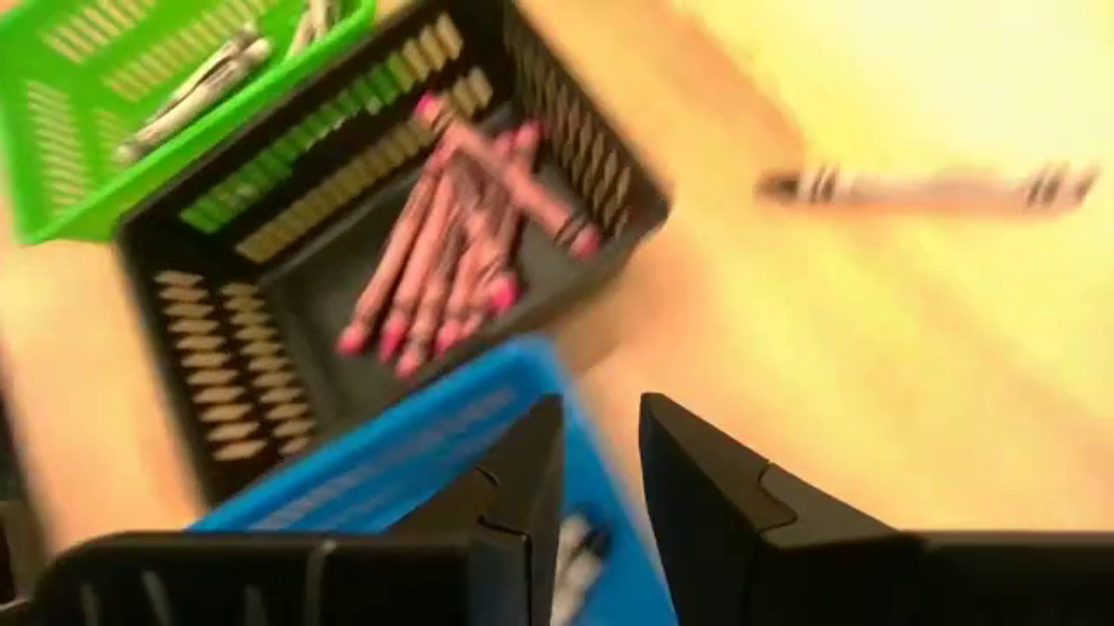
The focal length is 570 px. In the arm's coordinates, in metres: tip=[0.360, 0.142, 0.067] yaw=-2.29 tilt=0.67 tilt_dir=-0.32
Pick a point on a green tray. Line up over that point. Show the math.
Green tray: at (98, 54)
Spot straight below the gripper: (658, 431)
Error right in the image ≈ -0.234 m
Error up in the image ≈ 0.162 m
Image right, in the arm's axes = (cos(yaw), sin(yaw)) = (cos(-2.29), sin(-2.29)) = (-0.659, -0.752)
Image up, in the arm's axes = (-sin(yaw), cos(yaw)) = (0.752, -0.659)
Move = error right × image right + error up × image up = -0.234 × (-0.659, -0.752) + 0.162 × (0.752, -0.659) = (0.276, 0.069) m
Goal = tip + move = (0.360, 0.142) + (0.276, 0.069) = (0.636, 0.211) m
Distance to move = √(0.276² + 0.069²) = 0.284 m
Already lined up (within 0.02 m)? 0.284 ≥ 0.02, so no
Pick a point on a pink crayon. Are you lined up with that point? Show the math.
Pink crayon: at (436, 228)
Spot straight below the gripper: (658, 431)
Error right in the image ≈ -0.076 m
Error up in the image ≈ 0.073 m
Image right, in the arm's axes = (cos(yaw), sin(yaw)) = (cos(-2.29), sin(-2.29)) = (-0.659, -0.752)
Image up, in the arm's axes = (-sin(yaw), cos(yaw)) = (0.752, -0.659)
Move = error right × image right + error up × image up = -0.076 × (-0.659, -0.752) + 0.073 × (0.752, -0.659) = (0.105, 0.009) m
Goal = tip + move = (0.360, 0.142) + (0.105, 0.009) = (0.465, 0.151) m
Distance to move = √(0.105² + 0.009²) = 0.105 m
Lined up (within 0.02 m)? 0.105 ≥ 0.02, so no
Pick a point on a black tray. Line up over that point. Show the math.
Black tray: at (246, 286)
Spot straight below the gripper: (658, 431)
Error right in the image ≈ -0.156 m
Error up in the image ≈ 0.056 m
Image right, in the arm's axes = (cos(yaw), sin(yaw)) = (cos(-2.29), sin(-2.29)) = (-0.659, -0.752)
Image up, in the arm's axes = (-sin(yaw), cos(yaw)) = (0.752, -0.659)
Move = error right × image right + error up × image up = -0.156 × (-0.659, -0.752) + 0.056 × (0.752, -0.659) = (0.145, 0.080) m
Goal = tip + move = (0.360, 0.142) + (0.145, 0.080) = (0.505, 0.222) m
Distance to move = √(0.145² + 0.080²) = 0.166 m
Already lined up (within 0.02 m)? 0.166 ≥ 0.02, so no
